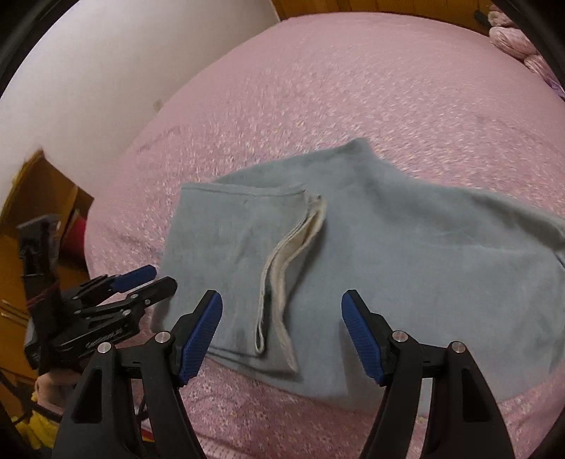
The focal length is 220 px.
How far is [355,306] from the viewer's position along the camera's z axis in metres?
0.096

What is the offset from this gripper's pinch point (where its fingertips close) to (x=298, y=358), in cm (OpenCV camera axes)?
(1.2, 5.5, 1.7)

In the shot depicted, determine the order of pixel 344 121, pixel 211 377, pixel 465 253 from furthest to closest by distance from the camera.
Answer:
pixel 344 121 → pixel 211 377 → pixel 465 253

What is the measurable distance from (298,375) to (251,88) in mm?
474

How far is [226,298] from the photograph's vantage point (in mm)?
181

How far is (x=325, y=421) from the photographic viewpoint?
5.13 inches

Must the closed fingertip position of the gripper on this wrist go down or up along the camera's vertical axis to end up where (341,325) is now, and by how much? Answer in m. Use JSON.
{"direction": "down", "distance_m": 0.028}

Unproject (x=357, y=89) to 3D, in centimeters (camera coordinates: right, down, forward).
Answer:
(11.7, -22.9, 26.6)

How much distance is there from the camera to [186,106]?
430mm

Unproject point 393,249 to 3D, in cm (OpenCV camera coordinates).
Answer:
(8.7, 0.9, 15.4)

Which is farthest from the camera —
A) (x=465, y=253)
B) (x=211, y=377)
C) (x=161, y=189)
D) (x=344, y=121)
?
(x=161, y=189)

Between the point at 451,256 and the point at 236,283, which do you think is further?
the point at 236,283

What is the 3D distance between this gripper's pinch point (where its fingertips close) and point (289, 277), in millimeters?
42

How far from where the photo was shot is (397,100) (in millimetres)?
233

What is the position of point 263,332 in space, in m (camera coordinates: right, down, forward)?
(-0.015, 0.074, 0.159)

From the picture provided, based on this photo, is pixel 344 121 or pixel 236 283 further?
pixel 344 121

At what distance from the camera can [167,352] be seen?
0.065 m

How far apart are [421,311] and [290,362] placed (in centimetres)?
10.5

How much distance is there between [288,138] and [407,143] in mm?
147

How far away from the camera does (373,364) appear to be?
0.066 meters

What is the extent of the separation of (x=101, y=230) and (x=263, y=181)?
350mm

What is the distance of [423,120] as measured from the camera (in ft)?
0.674

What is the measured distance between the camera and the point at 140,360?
0.197ft

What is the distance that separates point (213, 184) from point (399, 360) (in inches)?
9.27

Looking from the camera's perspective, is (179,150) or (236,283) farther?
(179,150)

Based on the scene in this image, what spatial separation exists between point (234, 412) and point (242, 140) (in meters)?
0.324

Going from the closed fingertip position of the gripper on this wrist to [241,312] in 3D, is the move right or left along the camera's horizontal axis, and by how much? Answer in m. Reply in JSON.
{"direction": "left", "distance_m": 0.035}
